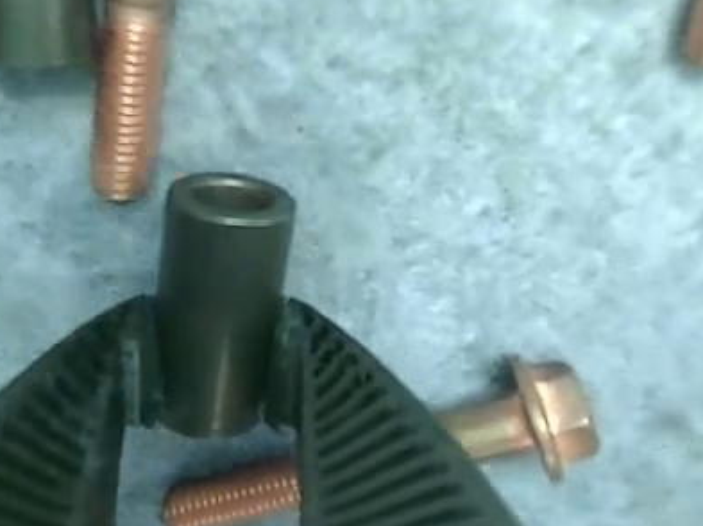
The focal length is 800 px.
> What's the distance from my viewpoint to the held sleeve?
Approximately 10.4 cm.
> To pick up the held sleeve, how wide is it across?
Close to 1.7 cm.
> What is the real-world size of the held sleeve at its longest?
It measures roughly 3.7 cm.
